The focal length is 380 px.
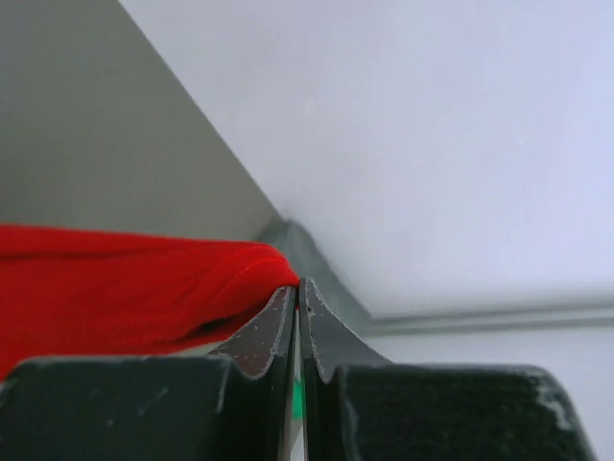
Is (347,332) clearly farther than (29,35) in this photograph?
No

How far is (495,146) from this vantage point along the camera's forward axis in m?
0.444

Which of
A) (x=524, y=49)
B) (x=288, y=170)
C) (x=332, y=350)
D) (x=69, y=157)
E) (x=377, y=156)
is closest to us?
(x=332, y=350)

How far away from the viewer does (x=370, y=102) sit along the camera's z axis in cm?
46.7

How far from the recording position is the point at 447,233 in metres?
0.553

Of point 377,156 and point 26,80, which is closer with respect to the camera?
point 26,80

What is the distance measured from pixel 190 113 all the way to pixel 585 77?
0.486 meters

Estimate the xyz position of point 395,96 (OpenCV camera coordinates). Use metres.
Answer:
(0.107, -0.165, 0.450)

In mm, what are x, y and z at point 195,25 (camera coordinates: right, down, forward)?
(-146, -272, 487)

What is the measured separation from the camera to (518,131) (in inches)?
16.66

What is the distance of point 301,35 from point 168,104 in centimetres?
21.4

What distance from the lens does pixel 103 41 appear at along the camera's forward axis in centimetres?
47.2

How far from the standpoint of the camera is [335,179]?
1.852 feet

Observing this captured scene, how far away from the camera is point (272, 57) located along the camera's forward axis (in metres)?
0.475

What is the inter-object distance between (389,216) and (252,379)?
1.805 ft

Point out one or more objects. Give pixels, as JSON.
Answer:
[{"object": "red t-shirt", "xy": [116, 279]}]

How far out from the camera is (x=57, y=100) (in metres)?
0.416

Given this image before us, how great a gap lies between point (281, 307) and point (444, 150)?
1.394ft
